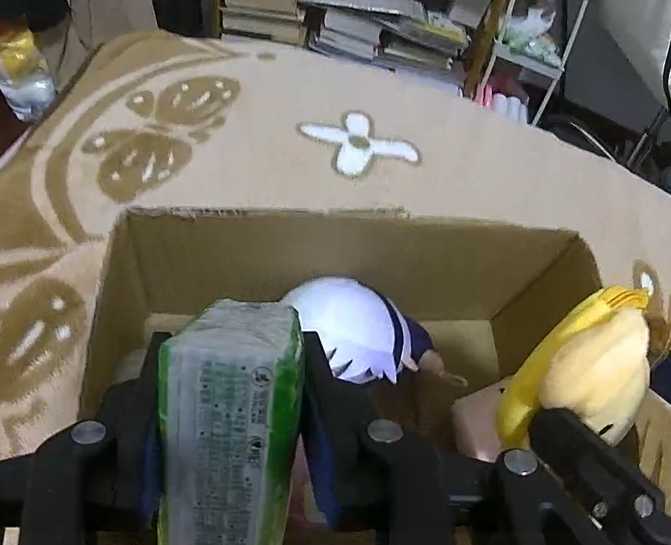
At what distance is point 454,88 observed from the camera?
1.101m

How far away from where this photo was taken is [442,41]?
3.306 feet

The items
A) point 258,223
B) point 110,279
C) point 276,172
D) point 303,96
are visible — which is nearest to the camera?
point 110,279

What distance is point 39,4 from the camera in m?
0.675

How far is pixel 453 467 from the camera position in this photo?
0.081 meters

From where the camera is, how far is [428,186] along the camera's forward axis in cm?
38.8

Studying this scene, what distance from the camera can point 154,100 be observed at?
15.86 inches

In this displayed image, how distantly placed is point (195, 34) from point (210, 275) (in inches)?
40.92

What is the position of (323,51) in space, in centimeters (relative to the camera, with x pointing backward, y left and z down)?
(-103.5, 1.2, -54.0)

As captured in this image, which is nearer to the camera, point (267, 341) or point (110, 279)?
point (267, 341)

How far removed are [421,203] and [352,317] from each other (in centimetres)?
19.2

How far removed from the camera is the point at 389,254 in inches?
8.78

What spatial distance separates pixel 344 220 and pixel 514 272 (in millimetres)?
121

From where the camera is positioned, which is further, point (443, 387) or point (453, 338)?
point (453, 338)

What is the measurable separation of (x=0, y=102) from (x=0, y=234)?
102.5 cm

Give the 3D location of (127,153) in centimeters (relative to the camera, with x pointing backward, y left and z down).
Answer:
(-35.2, 17.7, -10.2)

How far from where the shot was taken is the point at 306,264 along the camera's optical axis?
21.9cm
